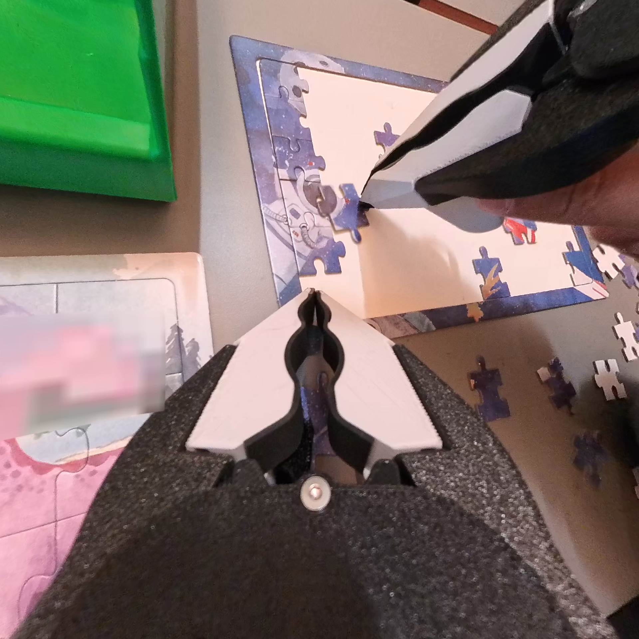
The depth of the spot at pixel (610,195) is 81 mm.
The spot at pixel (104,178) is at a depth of 105 mm.
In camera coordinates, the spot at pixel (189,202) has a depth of 145 mm.
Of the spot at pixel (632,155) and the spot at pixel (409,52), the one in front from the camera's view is the spot at pixel (632,155).
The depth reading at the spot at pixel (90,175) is 103 mm.
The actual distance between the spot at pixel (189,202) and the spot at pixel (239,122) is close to 66 mm.
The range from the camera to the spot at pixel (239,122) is 167 mm.
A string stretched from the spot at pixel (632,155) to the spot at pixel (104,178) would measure 178 mm.
